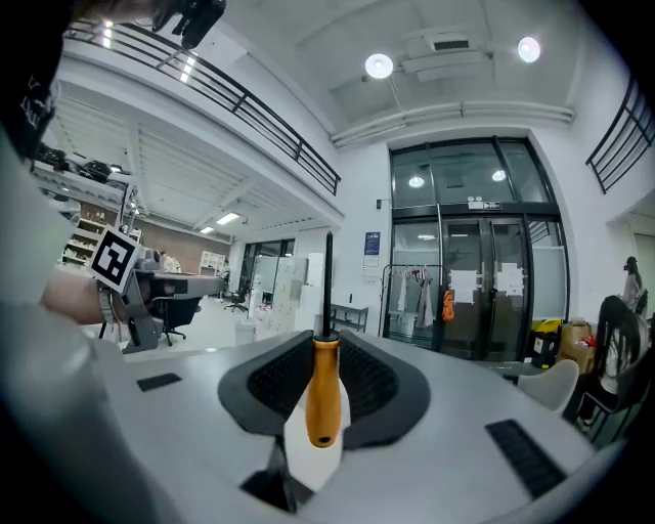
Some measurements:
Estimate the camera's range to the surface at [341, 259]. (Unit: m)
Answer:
~3.17 m
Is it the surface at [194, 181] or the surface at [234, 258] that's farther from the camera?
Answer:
the surface at [234, 258]
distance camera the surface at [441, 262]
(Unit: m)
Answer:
~2.32 m
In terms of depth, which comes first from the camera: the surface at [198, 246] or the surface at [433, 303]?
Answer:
the surface at [433, 303]
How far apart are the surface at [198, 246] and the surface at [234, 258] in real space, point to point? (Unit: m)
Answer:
~1.57 m
